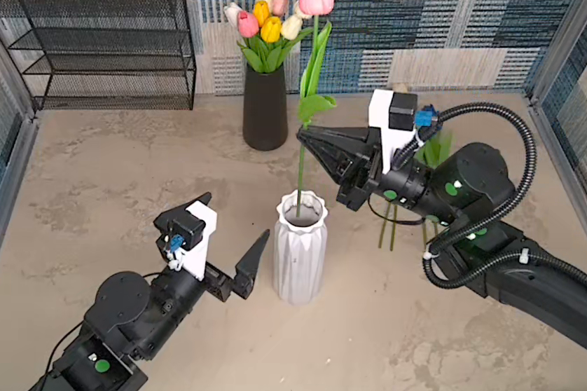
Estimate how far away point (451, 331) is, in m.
0.90
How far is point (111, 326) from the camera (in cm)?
52.4
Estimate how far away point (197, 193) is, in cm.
107.0
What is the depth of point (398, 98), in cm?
56.2
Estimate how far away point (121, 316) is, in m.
0.53
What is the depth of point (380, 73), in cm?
125.1
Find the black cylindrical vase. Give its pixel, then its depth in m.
(265, 117), 1.124 m
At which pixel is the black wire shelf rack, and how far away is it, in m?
(87, 31), 1.131 m
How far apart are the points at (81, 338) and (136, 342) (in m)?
0.08
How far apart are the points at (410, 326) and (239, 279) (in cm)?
40.4
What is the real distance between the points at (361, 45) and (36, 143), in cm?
74.8
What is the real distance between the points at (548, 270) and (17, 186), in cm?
97.8
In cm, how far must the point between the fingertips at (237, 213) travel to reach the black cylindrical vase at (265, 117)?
44.9
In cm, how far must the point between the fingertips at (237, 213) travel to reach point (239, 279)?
9.5
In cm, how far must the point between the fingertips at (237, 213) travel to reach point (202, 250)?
11.5
